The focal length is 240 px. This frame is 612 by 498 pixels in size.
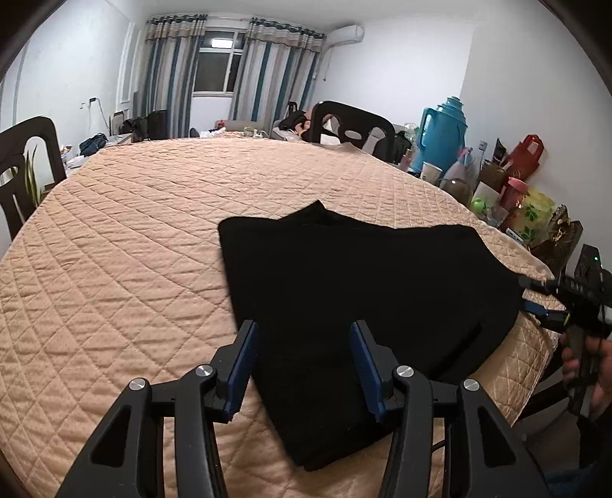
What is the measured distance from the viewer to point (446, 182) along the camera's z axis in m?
0.584

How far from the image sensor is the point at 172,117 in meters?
2.880

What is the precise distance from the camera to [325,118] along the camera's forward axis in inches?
28.36

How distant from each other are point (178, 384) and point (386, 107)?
10.578 feet

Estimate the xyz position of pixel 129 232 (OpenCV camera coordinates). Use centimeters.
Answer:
(-17.4, -3.1, 18.9)

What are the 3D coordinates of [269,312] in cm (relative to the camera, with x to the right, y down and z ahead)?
(-2.1, 3.2, 15.1)

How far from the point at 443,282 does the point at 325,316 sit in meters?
0.133

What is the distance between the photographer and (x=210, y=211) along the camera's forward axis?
0.247 metres

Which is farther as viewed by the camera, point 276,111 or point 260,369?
point 276,111

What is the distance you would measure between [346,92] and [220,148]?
346.7cm

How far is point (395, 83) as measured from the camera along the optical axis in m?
2.119

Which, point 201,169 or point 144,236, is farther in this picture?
point 201,169

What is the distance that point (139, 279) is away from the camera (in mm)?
151

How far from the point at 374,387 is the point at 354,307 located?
92 mm

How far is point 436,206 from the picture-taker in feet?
1.538

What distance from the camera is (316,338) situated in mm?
141

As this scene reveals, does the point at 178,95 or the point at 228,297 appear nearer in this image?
the point at 228,297
